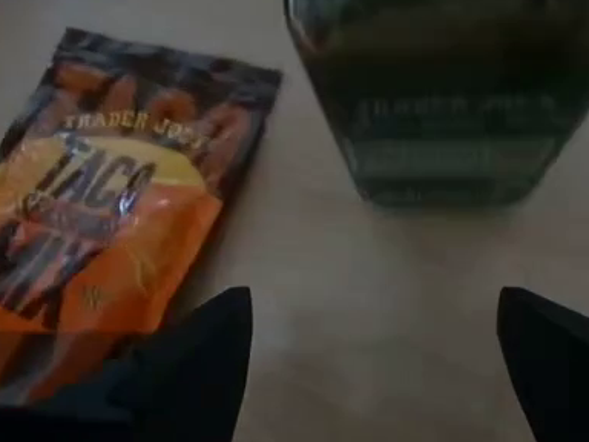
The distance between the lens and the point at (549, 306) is 0.089 m.
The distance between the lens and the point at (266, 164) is 0.143 m.
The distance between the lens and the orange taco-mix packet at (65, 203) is 0.142 m.
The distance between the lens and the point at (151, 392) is 0.063 m.
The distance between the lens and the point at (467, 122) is 0.073 m.
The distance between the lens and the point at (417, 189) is 0.109 m.
